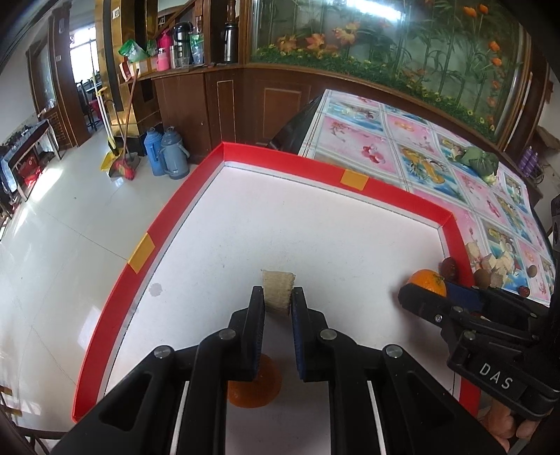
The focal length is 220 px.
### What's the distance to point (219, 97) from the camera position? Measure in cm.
110.2 cm.

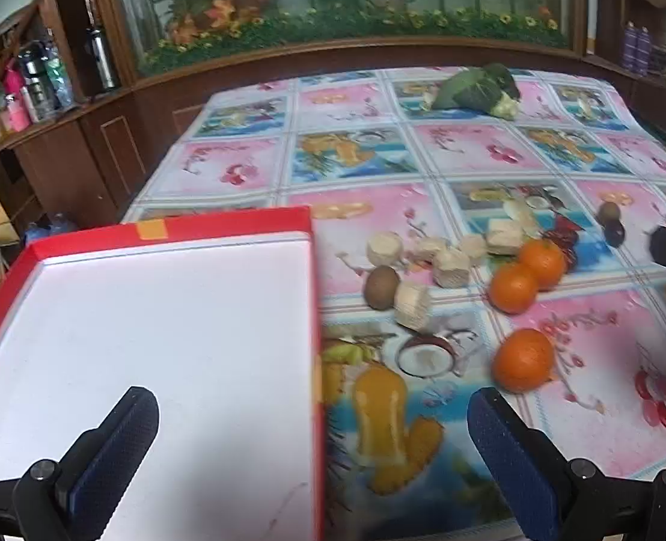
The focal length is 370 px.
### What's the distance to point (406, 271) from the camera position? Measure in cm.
25.1 cm.

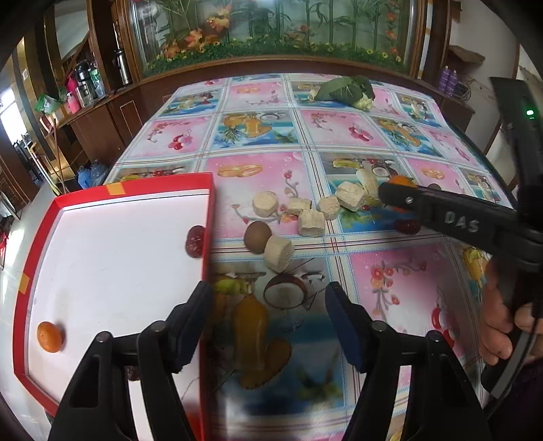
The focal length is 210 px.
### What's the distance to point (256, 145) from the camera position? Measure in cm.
27.3 cm.

